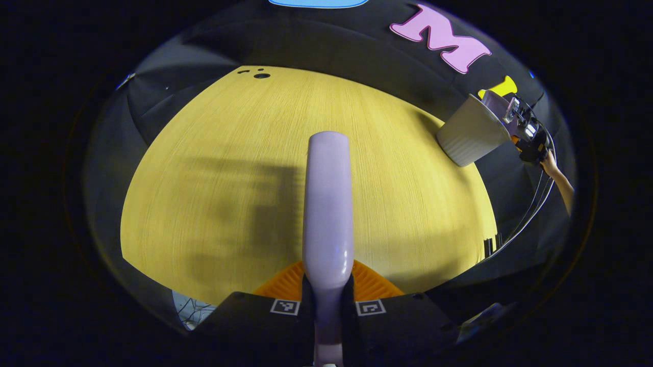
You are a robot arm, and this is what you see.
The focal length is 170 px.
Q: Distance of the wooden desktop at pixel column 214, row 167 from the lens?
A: 219 millimetres
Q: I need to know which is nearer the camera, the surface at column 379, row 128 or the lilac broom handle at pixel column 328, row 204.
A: The lilac broom handle at pixel column 328, row 204
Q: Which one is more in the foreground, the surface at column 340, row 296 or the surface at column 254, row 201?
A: The surface at column 340, row 296
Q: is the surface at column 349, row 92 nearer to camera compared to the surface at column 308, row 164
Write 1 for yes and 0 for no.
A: 0
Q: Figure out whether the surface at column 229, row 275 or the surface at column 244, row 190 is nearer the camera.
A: The surface at column 229, row 275
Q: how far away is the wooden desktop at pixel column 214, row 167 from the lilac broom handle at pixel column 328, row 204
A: 215 millimetres
